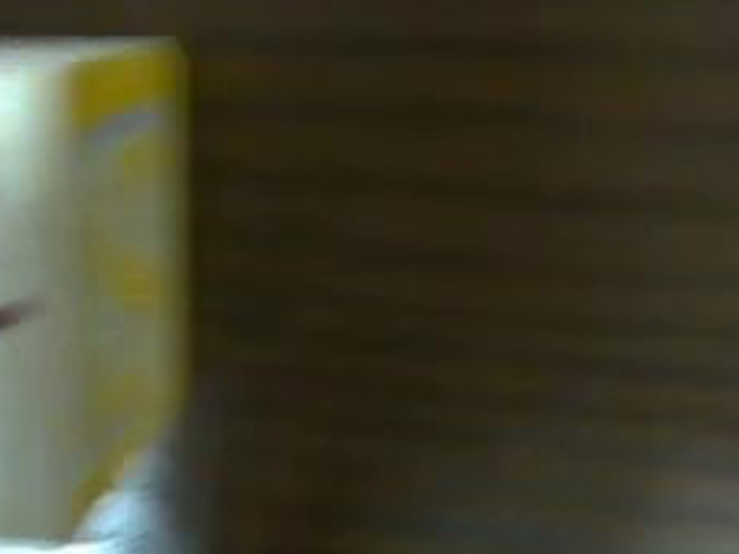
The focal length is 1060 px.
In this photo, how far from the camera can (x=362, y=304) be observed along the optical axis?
89 millimetres

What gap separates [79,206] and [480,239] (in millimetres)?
36

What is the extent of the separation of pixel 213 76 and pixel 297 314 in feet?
0.07

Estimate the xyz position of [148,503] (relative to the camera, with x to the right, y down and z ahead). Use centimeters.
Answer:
(-2.0, 2.1, 9.4)

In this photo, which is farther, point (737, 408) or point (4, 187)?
point (737, 408)

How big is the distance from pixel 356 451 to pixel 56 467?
35 mm

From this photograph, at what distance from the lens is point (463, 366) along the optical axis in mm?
90

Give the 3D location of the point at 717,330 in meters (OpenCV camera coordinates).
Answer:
(0.027, 0.004, 0.088)

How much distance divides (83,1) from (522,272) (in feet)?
0.14

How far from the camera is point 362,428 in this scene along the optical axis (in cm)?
9.1

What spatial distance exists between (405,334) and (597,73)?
25 millimetres

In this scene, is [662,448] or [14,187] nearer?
[14,187]

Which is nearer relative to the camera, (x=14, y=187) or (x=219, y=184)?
(x=14, y=187)

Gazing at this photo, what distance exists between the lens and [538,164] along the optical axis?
8.5 cm

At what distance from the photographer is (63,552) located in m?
0.10

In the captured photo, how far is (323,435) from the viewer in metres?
0.09

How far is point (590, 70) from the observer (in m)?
0.08

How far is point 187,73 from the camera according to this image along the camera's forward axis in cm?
8.4

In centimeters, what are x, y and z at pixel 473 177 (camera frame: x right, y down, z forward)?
(0.8, -0.8, 8.6)

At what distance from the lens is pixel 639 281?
0.09 m
